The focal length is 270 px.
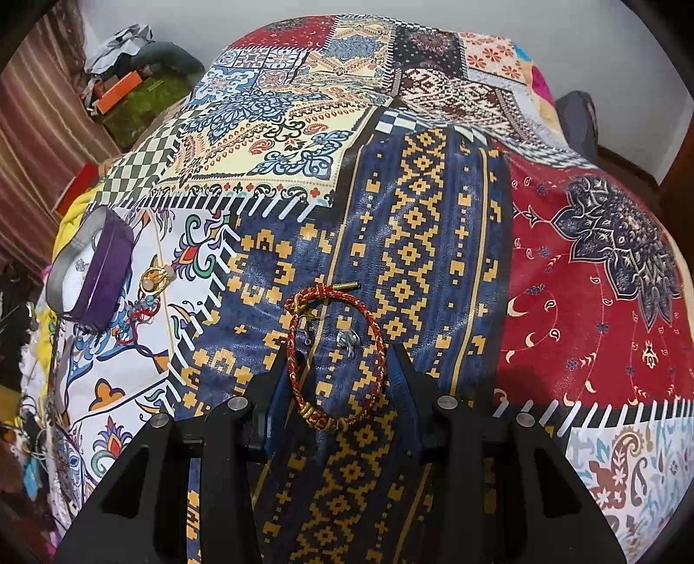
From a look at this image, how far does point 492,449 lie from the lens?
0.202ft

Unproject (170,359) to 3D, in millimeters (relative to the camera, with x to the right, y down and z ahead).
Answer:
(-93, 40, 123)

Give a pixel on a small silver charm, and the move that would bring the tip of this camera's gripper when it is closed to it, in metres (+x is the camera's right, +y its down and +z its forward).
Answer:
[348, 339], offset (0.004, -0.012, -0.007)

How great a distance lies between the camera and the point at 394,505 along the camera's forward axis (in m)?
0.08

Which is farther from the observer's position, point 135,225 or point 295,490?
point 135,225

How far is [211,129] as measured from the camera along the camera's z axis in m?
0.18

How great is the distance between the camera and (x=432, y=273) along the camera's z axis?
0.12 metres

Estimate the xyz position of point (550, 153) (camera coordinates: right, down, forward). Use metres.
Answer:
(0.232, -0.145, 0.196)

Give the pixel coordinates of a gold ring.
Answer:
(152, 277)

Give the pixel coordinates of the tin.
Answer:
(104, 269)

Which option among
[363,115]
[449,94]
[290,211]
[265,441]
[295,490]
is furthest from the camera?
[449,94]

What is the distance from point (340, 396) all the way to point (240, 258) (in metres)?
0.09

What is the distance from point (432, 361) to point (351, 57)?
1.731ft

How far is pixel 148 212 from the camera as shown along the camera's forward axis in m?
0.17

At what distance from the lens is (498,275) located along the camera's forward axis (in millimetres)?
113

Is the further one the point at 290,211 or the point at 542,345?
the point at 290,211

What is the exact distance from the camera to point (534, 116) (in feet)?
0.94

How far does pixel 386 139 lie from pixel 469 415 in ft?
0.47

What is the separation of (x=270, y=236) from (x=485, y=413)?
0.13m

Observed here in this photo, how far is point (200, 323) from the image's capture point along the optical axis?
0.13 metres
